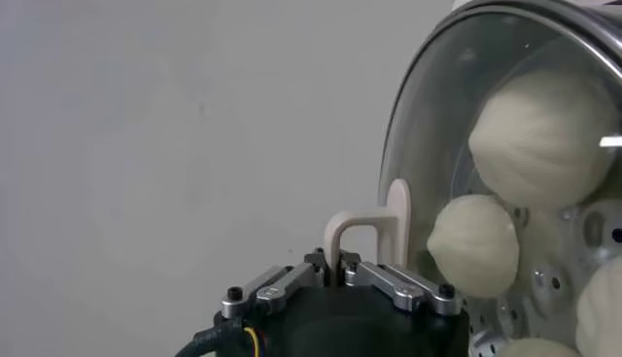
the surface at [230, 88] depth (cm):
49
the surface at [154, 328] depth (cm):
51
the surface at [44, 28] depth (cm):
47
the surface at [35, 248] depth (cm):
49
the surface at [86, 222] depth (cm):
50
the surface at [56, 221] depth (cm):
49
